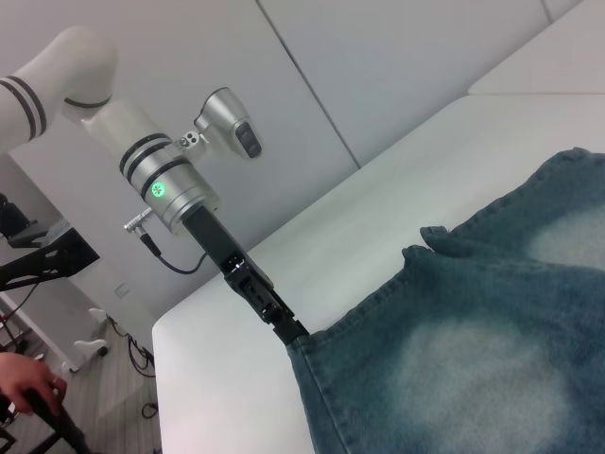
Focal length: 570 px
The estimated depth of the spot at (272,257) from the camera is 786mm.
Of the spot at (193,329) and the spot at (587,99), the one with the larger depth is the spot at (193,329).
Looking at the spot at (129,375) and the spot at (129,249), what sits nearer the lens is the spot at (129,249).
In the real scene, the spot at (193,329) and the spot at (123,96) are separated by 319mm, point to point.
